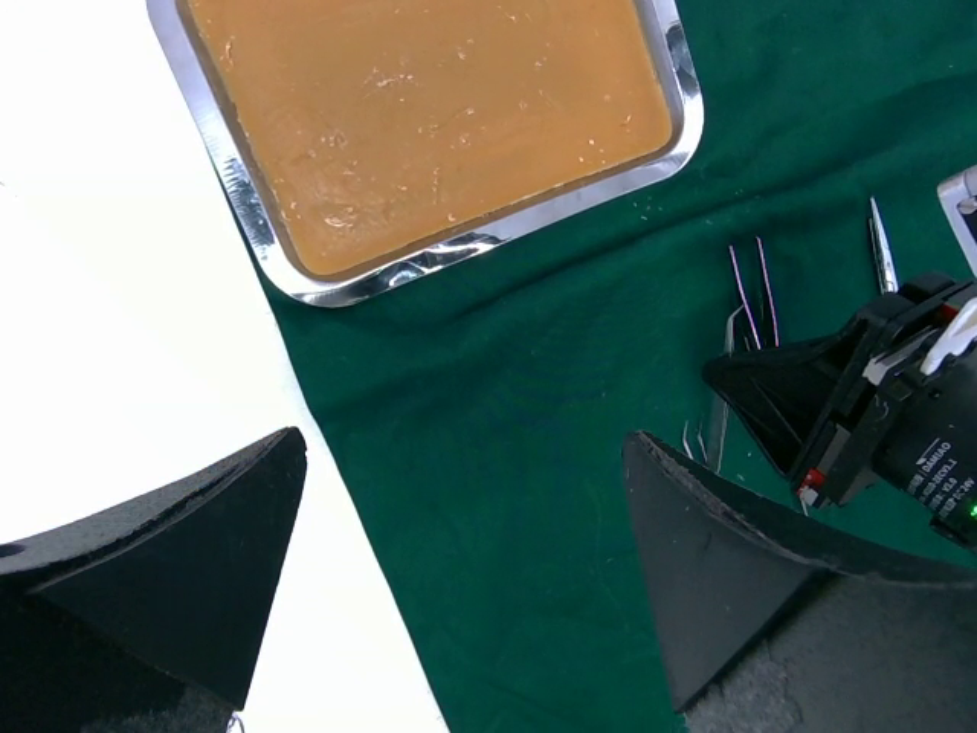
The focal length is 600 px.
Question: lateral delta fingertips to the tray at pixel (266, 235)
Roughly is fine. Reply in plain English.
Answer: The lateral offset of the tray at pixel (266, 235) from the gripper fingertips is 0.11 metres left.

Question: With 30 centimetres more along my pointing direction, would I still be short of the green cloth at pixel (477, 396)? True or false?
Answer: false

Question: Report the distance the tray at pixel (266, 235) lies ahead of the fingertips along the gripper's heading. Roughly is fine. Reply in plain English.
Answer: Projected onto the approach axis, the distance from the fingertips to the tray at pixel (266, 235) comes to 0.16 metres.

